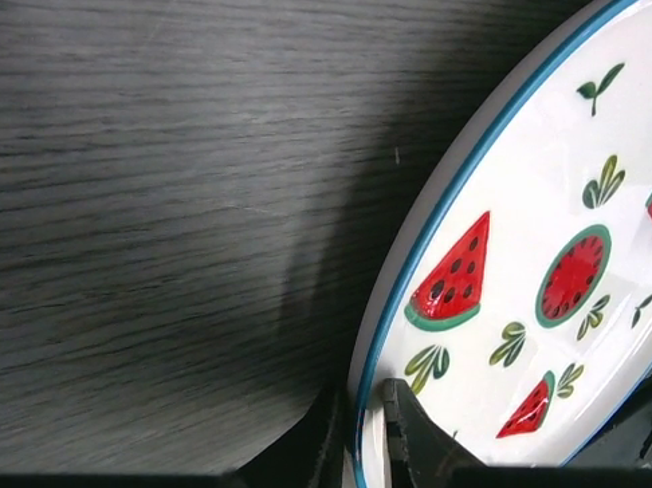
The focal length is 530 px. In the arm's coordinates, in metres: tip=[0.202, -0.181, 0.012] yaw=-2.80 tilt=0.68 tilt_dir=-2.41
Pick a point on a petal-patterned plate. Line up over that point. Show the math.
Petal-patterned plate: pixel (566, 235)
Spot straight below the gripper: (357, 375)
Error right in the image ≈ 0.073 m
Error up in the image ≈ 0.027 m
Image right, in the arm's axes = (cos(yaw), sin(yaw)) = (cos(-2.80), sin(-2.80)) = (-0.942, -0.335)
Image up, in the arm's axes = (-sin(yaw), cos(yaw)) = (0.335, -0.942)
Move = error right × image right + error up × image up = 0.073 × (-0.942, -0.335) + 0.027 × (0.335, -0.942) = (-0.060, -0.050) m
Target = tip + move = (0.202, -0.181) + (-0.060, -0.050) = (0.142, -0.231) m
Length of the move = √((-0.060)² + (-0.050)²) = 0.078 m
Already lined up (within 0.02 m)? 0.078 ≥ 0.02, so no
